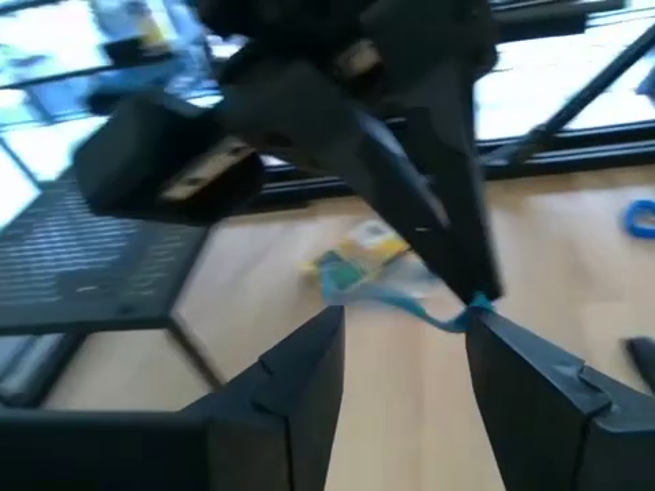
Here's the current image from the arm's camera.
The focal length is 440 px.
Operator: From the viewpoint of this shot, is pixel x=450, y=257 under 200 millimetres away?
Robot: Yes
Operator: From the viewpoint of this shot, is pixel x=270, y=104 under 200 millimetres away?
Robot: Yes
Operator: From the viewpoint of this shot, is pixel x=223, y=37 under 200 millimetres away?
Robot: Yes
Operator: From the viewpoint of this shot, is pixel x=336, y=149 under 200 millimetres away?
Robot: Yes
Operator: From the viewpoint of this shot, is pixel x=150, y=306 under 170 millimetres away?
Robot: No
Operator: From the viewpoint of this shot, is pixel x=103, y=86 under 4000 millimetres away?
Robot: Yes
